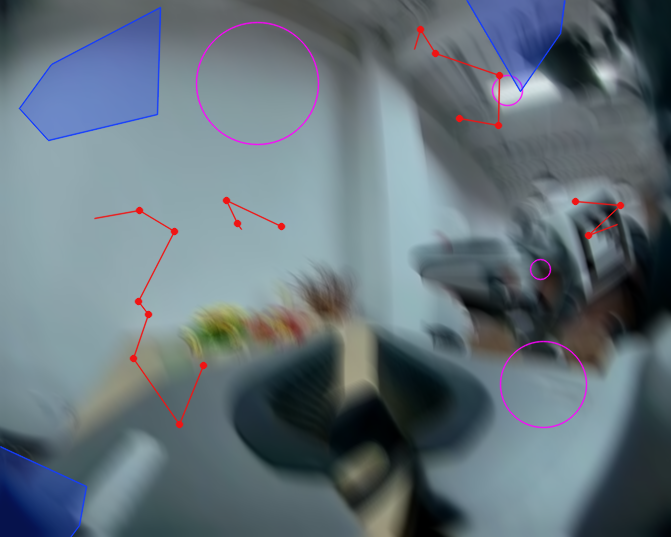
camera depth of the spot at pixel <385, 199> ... 101.1cm
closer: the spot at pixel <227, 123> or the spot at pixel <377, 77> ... the spot at pixel <227, 123>
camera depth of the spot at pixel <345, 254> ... 116.8cm
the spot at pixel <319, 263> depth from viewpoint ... 106.8cm
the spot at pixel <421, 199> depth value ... 118.9cm
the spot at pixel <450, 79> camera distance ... 118.8cm
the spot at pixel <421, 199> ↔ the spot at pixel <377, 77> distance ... 97.2cm
